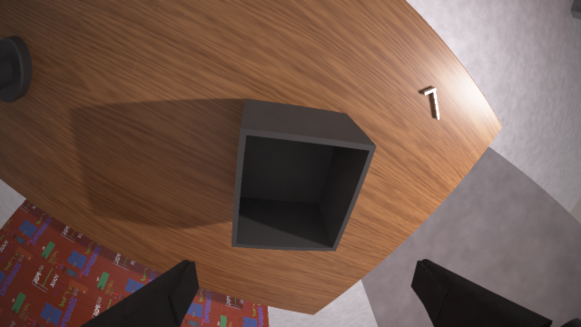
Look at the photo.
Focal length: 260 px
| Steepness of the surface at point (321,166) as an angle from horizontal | 0° |
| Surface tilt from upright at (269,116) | 0° |
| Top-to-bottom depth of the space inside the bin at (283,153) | 7.9 cm |
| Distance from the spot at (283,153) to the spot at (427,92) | 18.8 cm |
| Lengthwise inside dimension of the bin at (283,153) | 11.7 cm |
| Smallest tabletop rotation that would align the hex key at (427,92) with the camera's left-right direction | 66° |
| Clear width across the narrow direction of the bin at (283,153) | 10.2 cm |
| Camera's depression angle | 60° |
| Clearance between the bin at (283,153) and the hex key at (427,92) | 10.2 cm |
